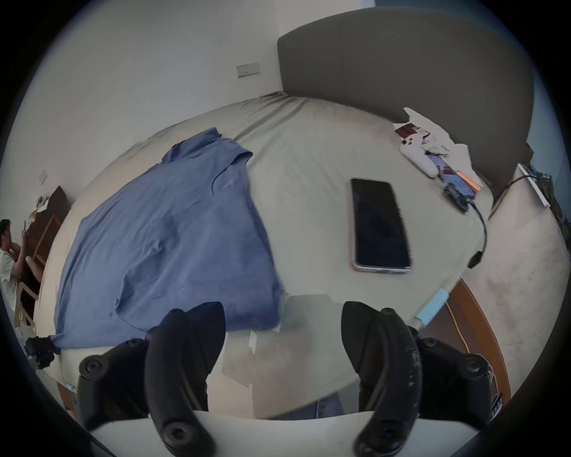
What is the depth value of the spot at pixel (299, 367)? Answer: 0.115m
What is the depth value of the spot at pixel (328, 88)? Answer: 0.651m
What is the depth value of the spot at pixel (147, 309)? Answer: 0.148m
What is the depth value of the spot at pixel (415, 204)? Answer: 0.212m
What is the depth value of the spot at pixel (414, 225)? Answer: 0.189m
